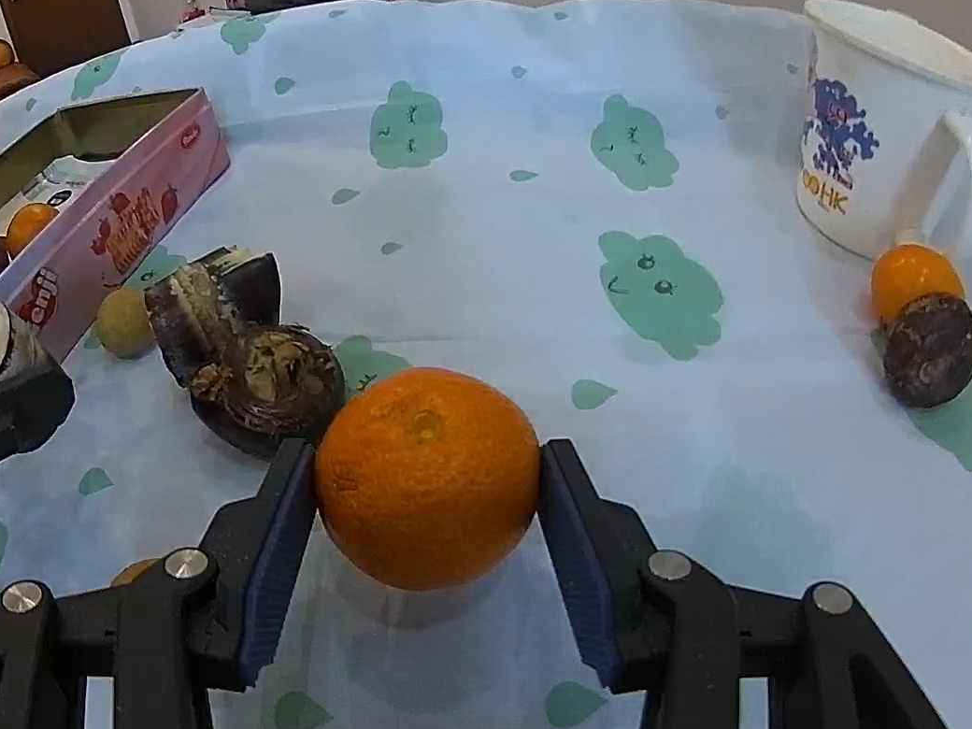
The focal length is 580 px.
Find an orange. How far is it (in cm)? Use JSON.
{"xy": [427, 478], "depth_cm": 10.0}
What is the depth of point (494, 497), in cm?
10.1
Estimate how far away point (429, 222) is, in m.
0.247
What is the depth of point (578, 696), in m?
0.106
